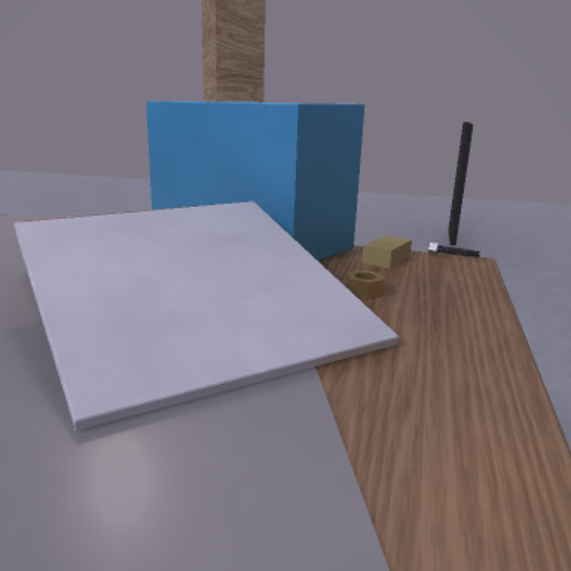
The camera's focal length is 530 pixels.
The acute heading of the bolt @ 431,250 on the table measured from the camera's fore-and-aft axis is 66 deg.
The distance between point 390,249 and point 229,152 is 5 inches.
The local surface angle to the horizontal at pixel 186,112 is 90 deg.
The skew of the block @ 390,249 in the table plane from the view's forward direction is 33 deg.
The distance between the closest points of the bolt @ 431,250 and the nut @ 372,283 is 4 inches.
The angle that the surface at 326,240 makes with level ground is 90 deg.
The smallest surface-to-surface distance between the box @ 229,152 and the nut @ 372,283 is 2 inches.
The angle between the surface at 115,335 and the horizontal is 16 deg.
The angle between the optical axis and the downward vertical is 71 deg.
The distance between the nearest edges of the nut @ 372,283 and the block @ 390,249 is 2 inches.
